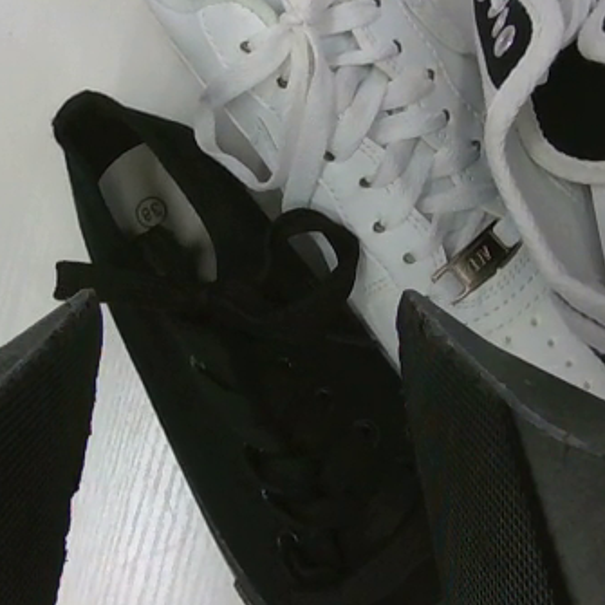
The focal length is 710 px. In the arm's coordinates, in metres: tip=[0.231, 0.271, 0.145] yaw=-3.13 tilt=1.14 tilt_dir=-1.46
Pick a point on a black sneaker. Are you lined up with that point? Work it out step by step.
Black sneaker: pixel (277, 400)
Spot straight below the gripper: (294, 340)
Error right in the image ≈ -0.007 m
Error up in the image ≈ -0.017 m
Image right, in the arm's axes = (cos(yaw), sin(yaw)) = (cos(-3.13), sin(-3.13)) = (-1.000, -0.012)
Image up, in the arm's axes = (-sin(yaw), cos(yaw)) = (0.012, -1.000)
Move = error right × image right + error up × image up = -0.007 × (-1.000, -0.012) + (-0.017) × (0.012, -1.000) = (0.007, 0.017) m
Goal = tip + move = (0.231, 0.271) + (0.007, 0.017) = (0.238, 0.288) m
Distance to move = √(0.007² + 0.017²) = 0.018 m
Lined up (within 0.02 m)? 0.018 < 0.02, so yes
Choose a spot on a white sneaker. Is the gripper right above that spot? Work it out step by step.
White sneaker: pixel (313, 44)
Spot straight below the gripper: (294, 340)
Error right in the image ≈ 0.013 m
Error up in the image ≈ 0.074 m
Image right, in the arm's axes = (cos(yaw), sin(yaw)) = (cos(-3.13), sin(-3.13)) = (-1.000, -0.012)
Image up, in the arm's axes = (-sin(yaw), cos(yaw)) = (0.012, -1.000)
Move = error right × image right + error up × image up = 0.013 × (-1.000, -0.012) + 0.074 × (0.012, -1.000) = (-0.012, -0.074) m
Goal = tip + move = (0.231, 0.271) + (-0.012, -0.074) = (0.219, 0.197) m
Distance to move = √((-0.012)² + (-0.074)²) = 0.075 m
Lined up (within 0.02 m)? 0.075 ≥ 0.02, so no
